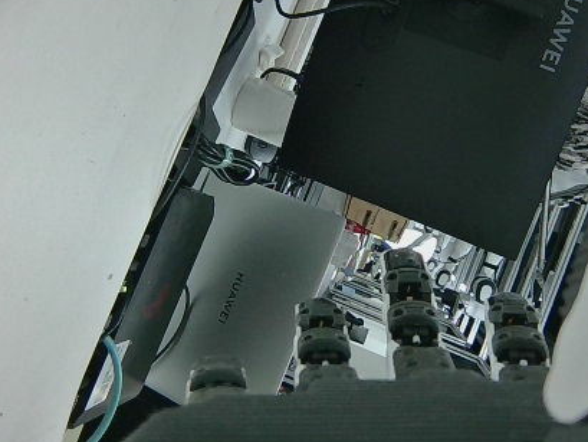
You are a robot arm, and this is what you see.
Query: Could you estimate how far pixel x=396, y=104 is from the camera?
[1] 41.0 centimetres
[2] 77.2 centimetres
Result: 2
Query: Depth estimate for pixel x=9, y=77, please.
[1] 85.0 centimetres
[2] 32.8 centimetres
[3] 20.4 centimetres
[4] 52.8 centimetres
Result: 2
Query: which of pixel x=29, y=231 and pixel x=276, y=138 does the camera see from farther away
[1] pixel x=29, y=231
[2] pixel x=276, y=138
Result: 2
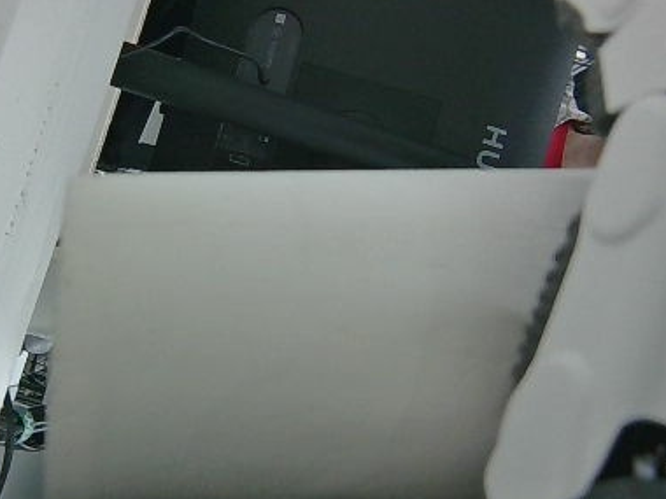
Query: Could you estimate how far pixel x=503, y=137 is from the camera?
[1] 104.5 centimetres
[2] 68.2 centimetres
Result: 2
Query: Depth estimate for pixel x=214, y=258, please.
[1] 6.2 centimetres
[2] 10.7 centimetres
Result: 2
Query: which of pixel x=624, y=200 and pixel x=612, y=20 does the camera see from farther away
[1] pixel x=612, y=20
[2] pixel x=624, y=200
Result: 1
